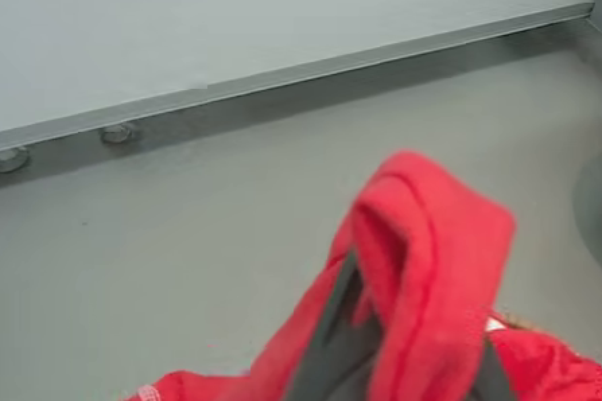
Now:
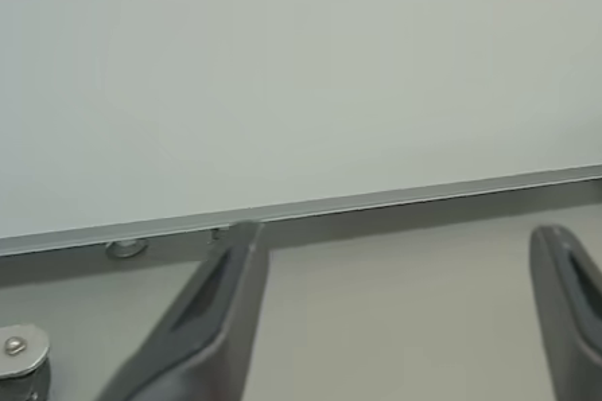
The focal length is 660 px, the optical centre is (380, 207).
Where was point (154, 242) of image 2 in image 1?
[35, 152]
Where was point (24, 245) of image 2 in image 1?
out of view
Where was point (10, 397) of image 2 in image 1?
out of view
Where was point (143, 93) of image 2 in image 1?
out of view
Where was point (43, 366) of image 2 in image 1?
out of view
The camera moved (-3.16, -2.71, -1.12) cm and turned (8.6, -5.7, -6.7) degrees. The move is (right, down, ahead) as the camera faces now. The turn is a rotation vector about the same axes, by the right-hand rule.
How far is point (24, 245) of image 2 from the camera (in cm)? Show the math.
Match in image 1: out of view, so can't triangulate
Depth ≈ 57.9 cm
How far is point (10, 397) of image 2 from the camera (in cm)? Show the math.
Match in image 1: out of view, so can't triangulate
Depth ≈ 48.7 cm
